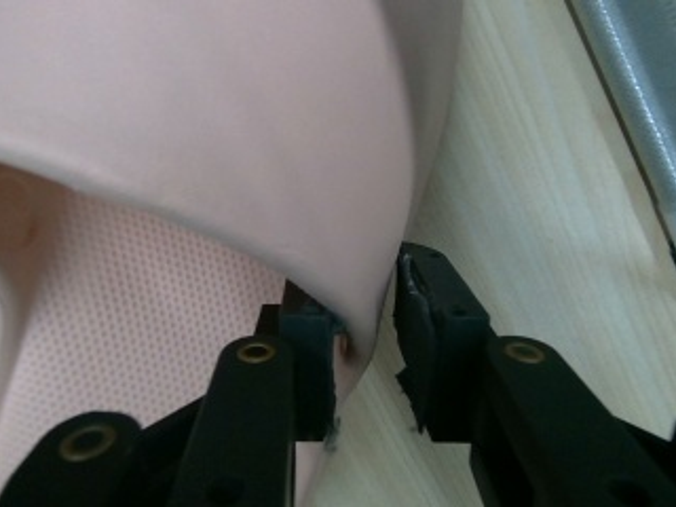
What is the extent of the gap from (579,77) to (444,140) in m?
0.047

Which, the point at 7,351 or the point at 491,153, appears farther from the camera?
the point at 491,153

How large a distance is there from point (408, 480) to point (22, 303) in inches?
5.18

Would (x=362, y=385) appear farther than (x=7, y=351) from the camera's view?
Yes

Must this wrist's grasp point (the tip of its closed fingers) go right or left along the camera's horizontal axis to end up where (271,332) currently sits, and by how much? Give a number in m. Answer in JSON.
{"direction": "left", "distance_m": 0.018}

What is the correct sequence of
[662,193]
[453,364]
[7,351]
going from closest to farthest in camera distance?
[453,364] → [7,351] → [662,193]

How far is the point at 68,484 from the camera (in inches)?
1.95

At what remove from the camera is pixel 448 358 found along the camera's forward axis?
77 mm

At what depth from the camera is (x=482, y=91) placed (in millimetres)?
146

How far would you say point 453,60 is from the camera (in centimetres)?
14.2

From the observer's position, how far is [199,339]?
130 millimetres

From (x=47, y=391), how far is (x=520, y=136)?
0.163 m

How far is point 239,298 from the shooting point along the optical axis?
0.130m

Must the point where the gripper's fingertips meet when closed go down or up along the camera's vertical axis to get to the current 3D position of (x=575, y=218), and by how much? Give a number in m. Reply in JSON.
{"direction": "up", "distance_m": 0.020}

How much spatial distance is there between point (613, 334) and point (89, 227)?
16.8 centimetres

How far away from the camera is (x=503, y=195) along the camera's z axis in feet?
0.492

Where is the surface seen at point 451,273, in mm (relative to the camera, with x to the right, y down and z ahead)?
(23, 4, 93)

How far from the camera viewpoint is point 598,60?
5.65 inches

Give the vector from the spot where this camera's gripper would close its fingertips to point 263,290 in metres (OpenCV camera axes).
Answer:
(-0.027, 0.002, 0.018)

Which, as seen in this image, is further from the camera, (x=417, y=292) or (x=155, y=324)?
(x=155, y=324)

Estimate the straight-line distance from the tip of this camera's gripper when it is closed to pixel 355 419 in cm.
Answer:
6.1

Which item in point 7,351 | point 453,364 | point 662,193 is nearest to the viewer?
point 453,364

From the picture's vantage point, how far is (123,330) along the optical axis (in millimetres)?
126

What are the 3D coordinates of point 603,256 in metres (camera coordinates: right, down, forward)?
(0.088, 0.001, 0.154)

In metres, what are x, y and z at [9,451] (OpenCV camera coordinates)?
(-0.097, 0.059, 0.132)

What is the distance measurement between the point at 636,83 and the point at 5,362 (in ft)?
0.659
